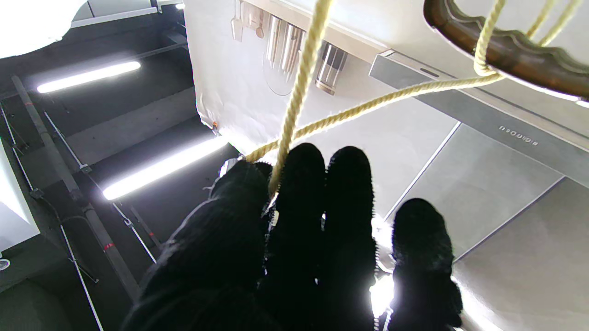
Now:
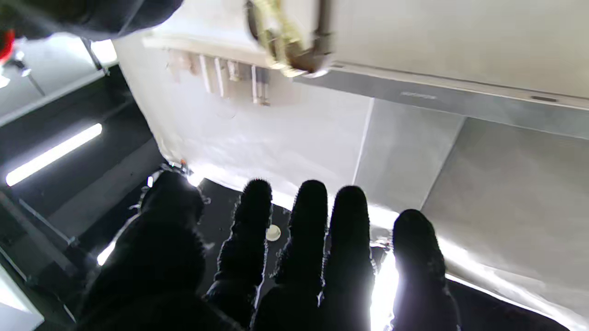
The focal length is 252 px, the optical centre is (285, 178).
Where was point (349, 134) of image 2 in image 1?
[413, 153]
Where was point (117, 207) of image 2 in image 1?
[133, 147]
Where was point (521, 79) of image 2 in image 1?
out of view
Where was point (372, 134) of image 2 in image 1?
[440, 161]
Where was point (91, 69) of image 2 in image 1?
[145, 3]
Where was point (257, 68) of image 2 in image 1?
[335, 49]
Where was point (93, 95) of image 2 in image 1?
[140, 30]
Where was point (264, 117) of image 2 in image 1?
[321, 105]
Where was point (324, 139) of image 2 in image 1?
[381, 148]
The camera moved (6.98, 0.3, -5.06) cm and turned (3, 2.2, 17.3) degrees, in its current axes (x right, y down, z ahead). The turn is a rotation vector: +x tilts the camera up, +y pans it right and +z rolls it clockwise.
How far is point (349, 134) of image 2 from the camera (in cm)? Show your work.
Same point in image 1: (413, 153)
Lens distortion: small
Without the rotation = (413, 153) rotated by (-3, -2.2, -17.3) degrees = (389, 132)
Disparity in x = 389 - 349 = 40 px
Pixels from centre = 389 - 285 = 104 px
Depth = (focal length · move right - pixels from centre · move ahead) / disparity = (252 · 6.98 - 104 · (-5.06)) / 40 = (1758.96 - (-526.24)) / 40 = 2285.2 / 40 = 57.1 cm
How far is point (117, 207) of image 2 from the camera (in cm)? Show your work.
Same point in image 1: (133, 147)
Lens distortion: small
Without the rotation = (133, 147) rotated by (-3, -2.2, -17.3) degrees = (119, 209)
Disparity in x = 119 - 117 = 2 px, too small to triangulate
Depth by eye ≈ 325.8 cm
